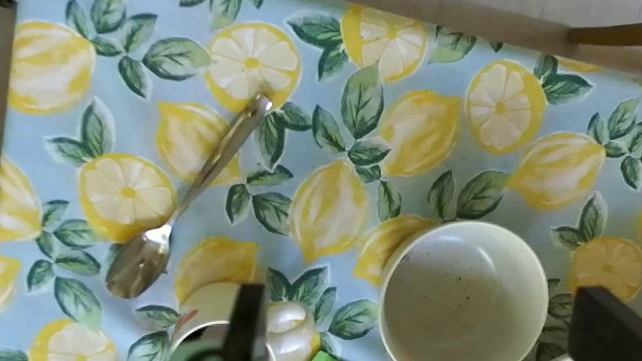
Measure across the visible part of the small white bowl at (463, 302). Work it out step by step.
Physical size ~ 13.9 cm
Opposite edges: (380, 300), (546, 310)
Size in pixels = sqrt((546 - 380)**2 + (310 - 300)**2) = 166 px
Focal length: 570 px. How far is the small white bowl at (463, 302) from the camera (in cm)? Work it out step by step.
Depth = focal length * physical size / size in pixels = 570 * 13.9 / 166 = 47.7 cm
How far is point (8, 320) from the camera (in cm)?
48.4
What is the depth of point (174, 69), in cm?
45.9
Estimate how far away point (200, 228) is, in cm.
49.1
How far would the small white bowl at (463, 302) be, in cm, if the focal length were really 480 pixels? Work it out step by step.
Depth = focal length * physical size / size in pixels = 480 * 13.9 / 166 = 40.2 cm
